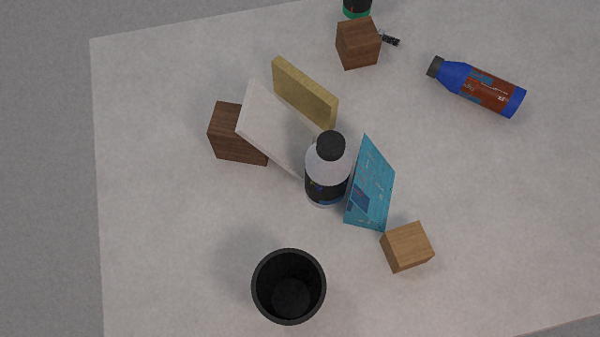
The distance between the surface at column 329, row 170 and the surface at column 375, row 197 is 9cm.
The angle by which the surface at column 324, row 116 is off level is 90 degrees.
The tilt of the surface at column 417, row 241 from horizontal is 0 degrees.
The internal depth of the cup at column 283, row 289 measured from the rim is 9cm.
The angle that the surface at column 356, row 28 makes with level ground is 0 degrees.
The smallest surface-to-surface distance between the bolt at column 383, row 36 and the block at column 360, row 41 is 1cm.
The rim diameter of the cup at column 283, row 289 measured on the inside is 6cm.
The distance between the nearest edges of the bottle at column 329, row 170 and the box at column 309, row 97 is 6cm.
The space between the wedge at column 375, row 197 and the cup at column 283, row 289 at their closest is 8cm.
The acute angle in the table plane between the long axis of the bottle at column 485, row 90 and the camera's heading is 58 degrees.
